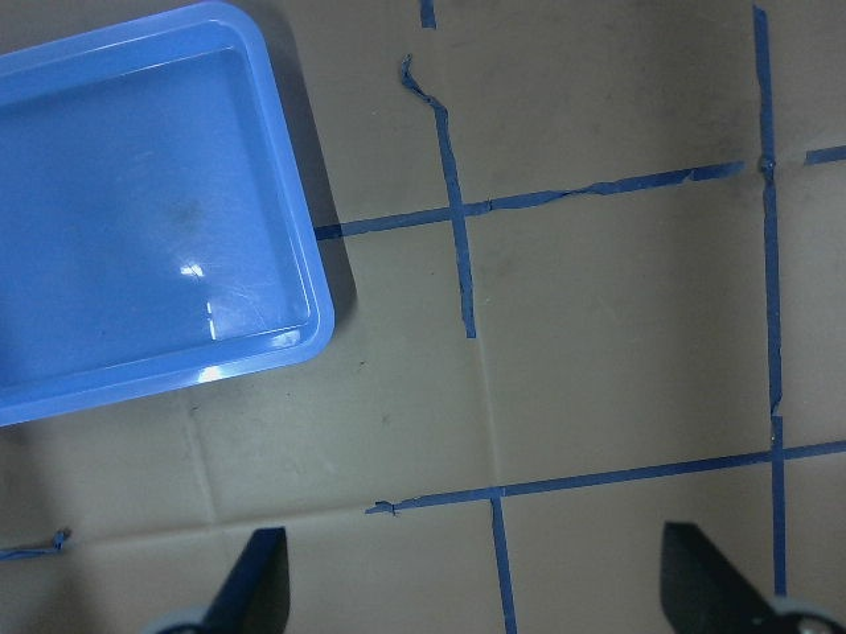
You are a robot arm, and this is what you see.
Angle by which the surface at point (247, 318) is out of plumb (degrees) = 89
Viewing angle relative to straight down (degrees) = 12
